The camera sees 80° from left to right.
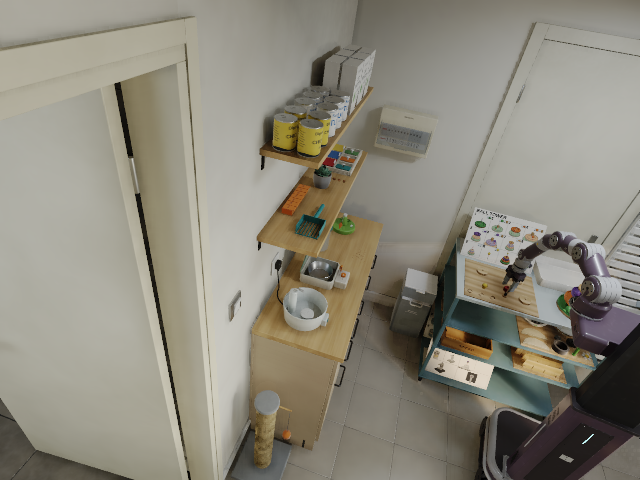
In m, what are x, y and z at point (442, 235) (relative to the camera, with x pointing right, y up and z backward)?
(0.834, 0.031, -2.618)

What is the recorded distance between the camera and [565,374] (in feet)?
7.526

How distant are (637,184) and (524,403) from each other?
1.457 metres

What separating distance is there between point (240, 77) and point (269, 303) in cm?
109.7

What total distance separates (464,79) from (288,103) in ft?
3.863

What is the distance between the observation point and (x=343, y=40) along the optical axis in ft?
6.310

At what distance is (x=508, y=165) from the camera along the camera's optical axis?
222.4 cm

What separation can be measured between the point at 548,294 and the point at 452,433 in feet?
3.282

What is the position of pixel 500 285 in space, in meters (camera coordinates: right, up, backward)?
(1.024, -0.258, -2.180)

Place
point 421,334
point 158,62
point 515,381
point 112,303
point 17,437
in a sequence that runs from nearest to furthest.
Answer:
1. point 158,62
2. point 112,303
3. point 17,437
4. point 515,381
5. point 421,334

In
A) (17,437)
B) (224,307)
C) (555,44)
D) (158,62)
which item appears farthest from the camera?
(17,437)

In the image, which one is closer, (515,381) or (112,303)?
(112,303)

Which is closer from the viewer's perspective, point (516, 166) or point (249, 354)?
point (249, 354)

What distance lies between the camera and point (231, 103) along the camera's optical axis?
96.3 centimetres

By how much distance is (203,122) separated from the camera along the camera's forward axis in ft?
2.822

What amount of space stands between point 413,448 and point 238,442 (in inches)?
39.16

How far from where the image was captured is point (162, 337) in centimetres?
133.6

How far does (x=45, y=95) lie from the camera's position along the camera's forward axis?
0.474m

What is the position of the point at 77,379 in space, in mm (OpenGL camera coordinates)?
(-894, -514, -1418)

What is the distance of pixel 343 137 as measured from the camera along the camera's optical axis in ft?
7.977

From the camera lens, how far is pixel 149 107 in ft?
2.526

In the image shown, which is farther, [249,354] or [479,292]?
[479,292]

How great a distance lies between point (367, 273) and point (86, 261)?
1371 millimetres
